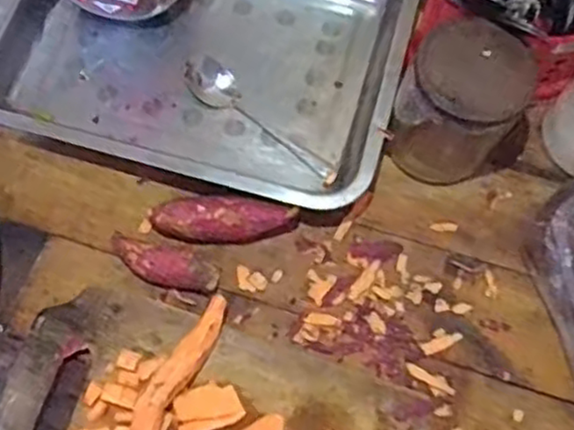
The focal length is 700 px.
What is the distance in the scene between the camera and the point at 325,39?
2.088 feet

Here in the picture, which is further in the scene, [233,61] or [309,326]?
[233,61]

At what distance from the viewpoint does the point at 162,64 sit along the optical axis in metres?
0.613

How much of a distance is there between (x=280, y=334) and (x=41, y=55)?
32.8cm

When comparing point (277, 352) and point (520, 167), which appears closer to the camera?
point (277, 352)

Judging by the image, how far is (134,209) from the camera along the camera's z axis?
0.574m

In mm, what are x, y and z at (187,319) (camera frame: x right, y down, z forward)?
(-78, 80, 542)

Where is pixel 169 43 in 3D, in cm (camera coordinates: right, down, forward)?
(-10.8, -15.8, 62.3)

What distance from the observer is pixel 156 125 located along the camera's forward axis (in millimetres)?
596

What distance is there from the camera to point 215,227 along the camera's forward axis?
546mm

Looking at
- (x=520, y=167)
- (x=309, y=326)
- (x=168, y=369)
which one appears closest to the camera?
(x=168, y=369)

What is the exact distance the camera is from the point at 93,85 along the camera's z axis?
1.989 feet

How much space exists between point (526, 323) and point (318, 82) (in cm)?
25.9

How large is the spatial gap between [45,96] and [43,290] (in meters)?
0.175

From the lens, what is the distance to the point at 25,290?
55.1 cm

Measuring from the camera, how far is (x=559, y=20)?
500mm

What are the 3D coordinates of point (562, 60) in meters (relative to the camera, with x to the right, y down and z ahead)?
(0.219, -0.125, 0.574)

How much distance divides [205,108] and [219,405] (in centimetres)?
24.7

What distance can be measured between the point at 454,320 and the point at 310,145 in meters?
0.180

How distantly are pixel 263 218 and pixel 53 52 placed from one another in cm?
25.8

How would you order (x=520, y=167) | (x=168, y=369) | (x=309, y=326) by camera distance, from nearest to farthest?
(x=168, y=369) → (x=309, y=326) → (x=520, y=167)

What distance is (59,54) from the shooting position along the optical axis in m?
0.614
